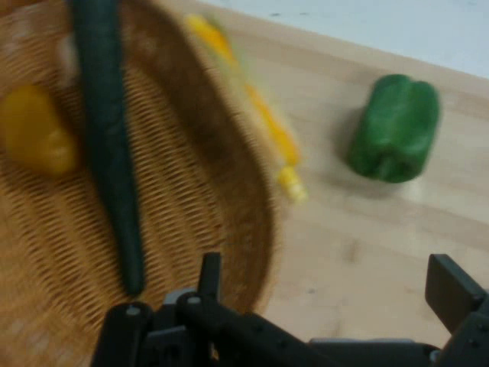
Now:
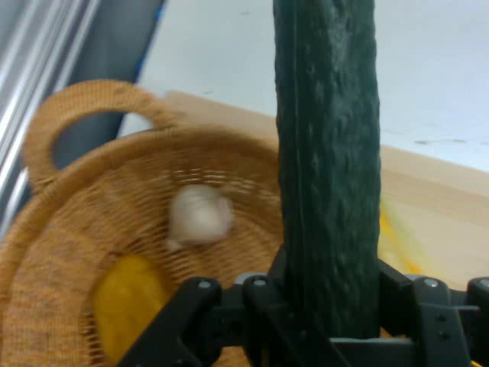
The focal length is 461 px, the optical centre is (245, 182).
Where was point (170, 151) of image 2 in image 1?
[58, 1]
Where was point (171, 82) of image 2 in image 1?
out of view
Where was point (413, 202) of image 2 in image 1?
[265, 59]
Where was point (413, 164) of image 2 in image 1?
[267, 30]
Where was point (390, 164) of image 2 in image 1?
[249, 30]
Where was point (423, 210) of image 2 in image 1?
[272, 65]
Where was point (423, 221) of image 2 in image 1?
[271, 73]
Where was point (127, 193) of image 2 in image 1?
[24, 41]
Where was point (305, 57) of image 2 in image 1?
out of view
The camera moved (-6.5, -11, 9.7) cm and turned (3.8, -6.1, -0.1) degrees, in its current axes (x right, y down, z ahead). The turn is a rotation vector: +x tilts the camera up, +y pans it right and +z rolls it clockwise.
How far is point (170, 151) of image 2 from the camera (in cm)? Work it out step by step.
In image 1: (58, 1)
Lens distortion: small
Without the rotation = (58, 1) rotated by (-3.8, 6.1, 0.1) degrees = (117, 41)
Shift in y = 41 - 151 = -110 px
Pixels from centre = 41 - 182 = -141 px
Depth = (focal length * move down - pixels from centre * move ahead) / shift = (461 * (-11) - (-141) * 9.7) / (-110) = (-5071 - (-1367.7)) / (-110) = -3703.3 / (-110) = 33.7 cm
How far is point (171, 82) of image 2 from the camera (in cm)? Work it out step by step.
In image 1: out of view, so can't triangulate
Depth ~ 43.8 cm
